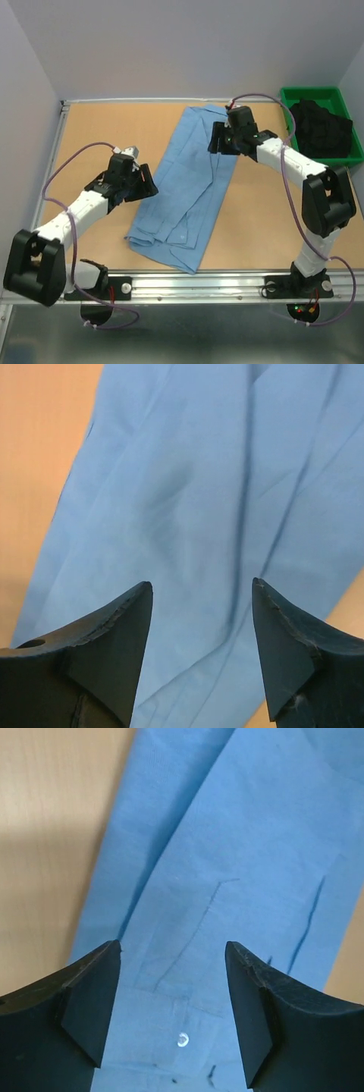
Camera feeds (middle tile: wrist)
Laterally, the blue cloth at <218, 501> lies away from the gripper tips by 1.1 cm to the right.
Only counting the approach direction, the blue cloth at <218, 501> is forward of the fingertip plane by 10.3 cm.
